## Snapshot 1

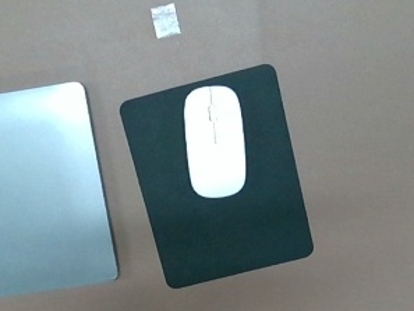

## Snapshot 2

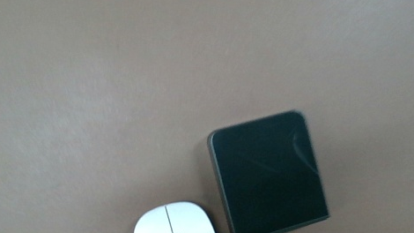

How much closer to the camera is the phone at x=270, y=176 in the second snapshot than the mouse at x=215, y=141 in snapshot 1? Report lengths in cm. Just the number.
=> 31.5
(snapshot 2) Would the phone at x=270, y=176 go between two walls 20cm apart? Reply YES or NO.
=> YES
